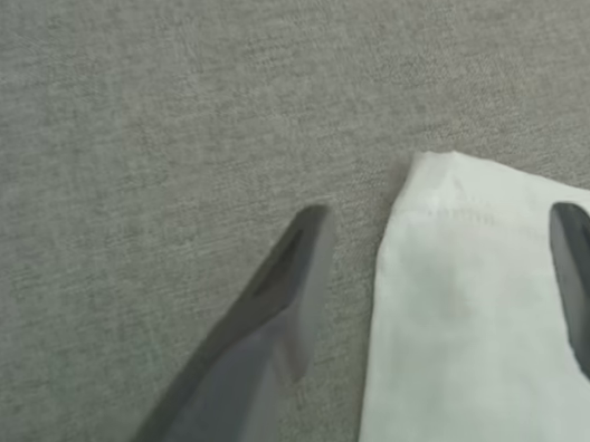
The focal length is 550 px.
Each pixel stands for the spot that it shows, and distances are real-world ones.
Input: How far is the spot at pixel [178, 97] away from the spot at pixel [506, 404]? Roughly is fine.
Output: About 5 in
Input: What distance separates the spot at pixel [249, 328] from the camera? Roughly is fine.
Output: About 3 in
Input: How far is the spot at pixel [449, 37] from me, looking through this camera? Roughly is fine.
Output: About 6 in
